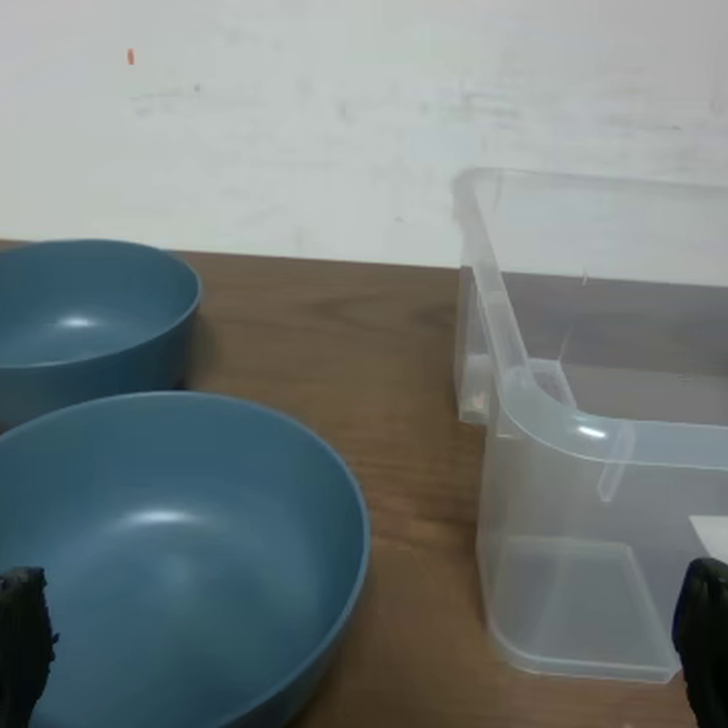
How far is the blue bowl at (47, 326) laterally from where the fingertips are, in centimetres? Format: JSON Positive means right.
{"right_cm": -21.4}
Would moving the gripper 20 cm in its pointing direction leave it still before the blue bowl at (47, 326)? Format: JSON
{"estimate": true}
